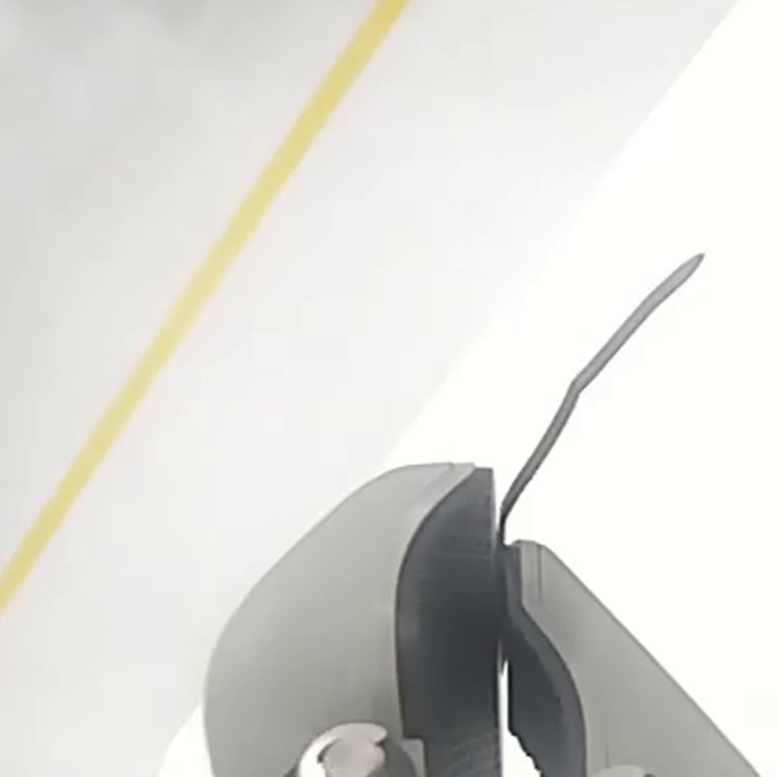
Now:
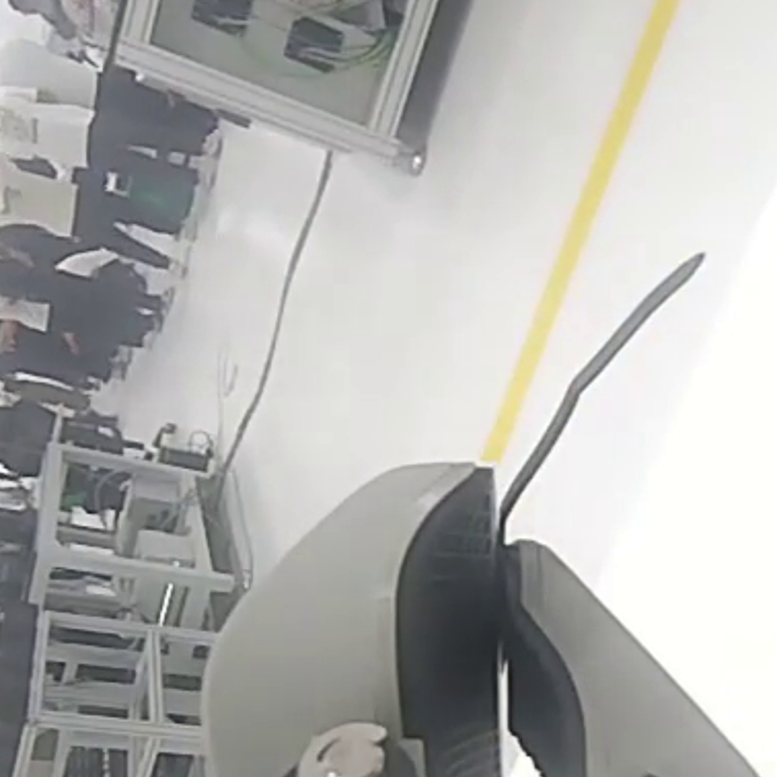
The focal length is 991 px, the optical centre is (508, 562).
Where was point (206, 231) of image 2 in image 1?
out of view
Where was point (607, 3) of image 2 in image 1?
out of view
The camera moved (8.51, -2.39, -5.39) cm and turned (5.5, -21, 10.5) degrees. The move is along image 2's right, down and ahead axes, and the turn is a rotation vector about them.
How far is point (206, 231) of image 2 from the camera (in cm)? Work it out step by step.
Same point in image 1: out of view, so can't triangulate
Depth by eye ~ 598.5 cm
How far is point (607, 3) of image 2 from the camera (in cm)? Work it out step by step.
Same point in image 1: out of view, so can't triangulate
Depth by eye ~ 222.9 cm
